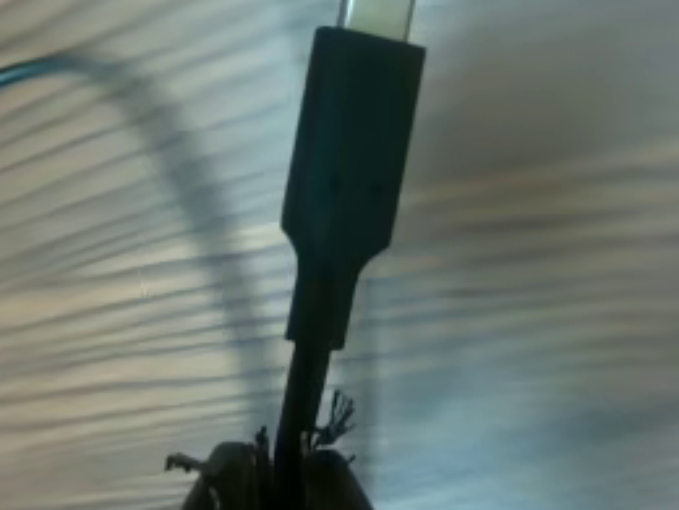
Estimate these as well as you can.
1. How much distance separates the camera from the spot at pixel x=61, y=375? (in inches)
10.3 inches
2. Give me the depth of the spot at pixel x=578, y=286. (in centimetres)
23.1 centimetres
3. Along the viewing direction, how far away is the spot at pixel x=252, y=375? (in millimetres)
252 millimetres
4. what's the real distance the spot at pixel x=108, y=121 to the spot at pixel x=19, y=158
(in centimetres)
3.1 centimetres
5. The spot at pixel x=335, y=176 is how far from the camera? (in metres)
0.086 metres
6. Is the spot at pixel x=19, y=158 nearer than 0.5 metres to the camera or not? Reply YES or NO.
YES
